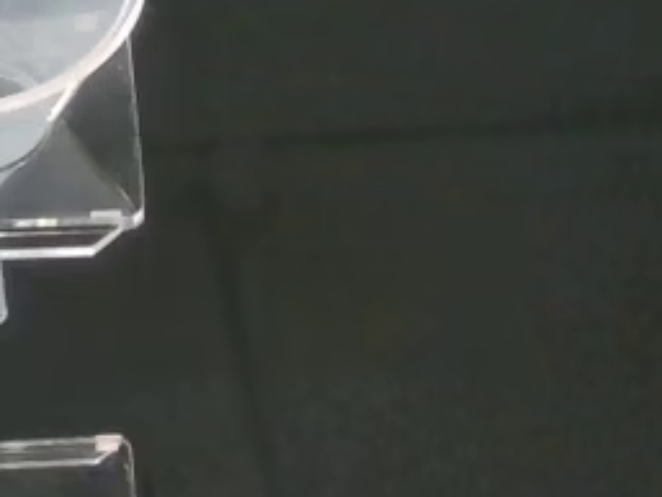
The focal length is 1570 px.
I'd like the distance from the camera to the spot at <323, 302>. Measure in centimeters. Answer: Roughly 58.7 cm.
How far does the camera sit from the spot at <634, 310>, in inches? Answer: I'd estimate 23.5 in.
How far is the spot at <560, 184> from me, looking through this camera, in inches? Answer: Close to 25.4 in.
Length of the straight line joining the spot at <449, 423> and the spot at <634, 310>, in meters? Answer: Around 0.094 m, point to point.
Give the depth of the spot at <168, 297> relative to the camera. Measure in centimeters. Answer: Looks like 58.2 cm.
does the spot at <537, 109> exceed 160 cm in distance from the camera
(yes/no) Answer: No.
